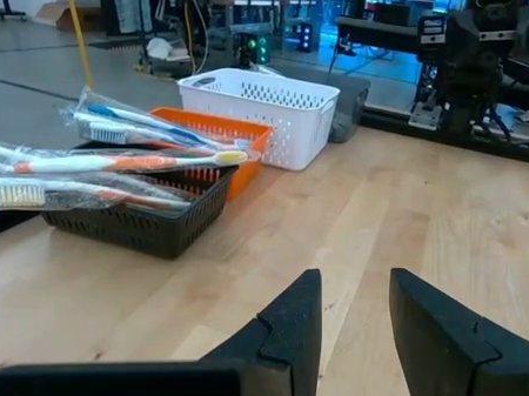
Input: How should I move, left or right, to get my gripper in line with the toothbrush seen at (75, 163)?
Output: Pretty sure it's left.
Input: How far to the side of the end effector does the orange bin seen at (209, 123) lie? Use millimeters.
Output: For the orange bin seen at (209, 123): 149 millimeters left.
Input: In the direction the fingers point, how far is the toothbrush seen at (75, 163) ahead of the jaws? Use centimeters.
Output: About 20.5 centimeters, forward only.
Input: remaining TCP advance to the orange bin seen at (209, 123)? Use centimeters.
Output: Approximately 39.6 centimeters.
